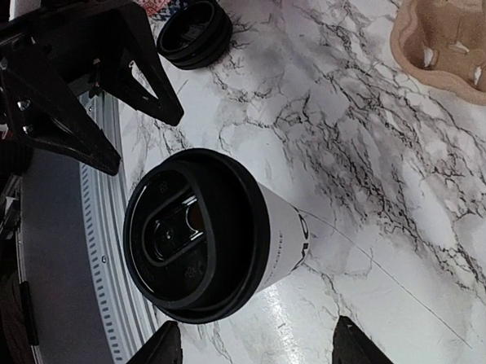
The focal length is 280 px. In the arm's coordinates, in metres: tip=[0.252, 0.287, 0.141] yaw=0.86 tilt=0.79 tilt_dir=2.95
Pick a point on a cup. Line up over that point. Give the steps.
Cup: at (208, 236)
Spot straight below the gripper: (330, 289)
Offset right in the image ≈ -0.021 m
Offset up in the image ≈ 0.038 m
Image right, in the arm's axes = (cos(yaw), sin(yaw)) = (cos(0.86), sin(0.86)) = (0.652, 0.758)
Image up, in the arm's axes = (-sin(yaw), cos(yaw)) = (-0.758, 0.652)
Move = offset right × image right + offset up × image up = -0.021 × (0.652, 0.758) + 0.038 × (-0.758, 0.652) = (-0.042, 0.009) m
Goal = tip + move = (0.252, 0.287) + (-0.042, 0.009) = (0.210, 0.296) m
Distance to move = √((-0.042)² + 0.009²) = 0.043 m
Lined up before moving (within 0.02 m)? 0.043 ≥ 0.02, so no
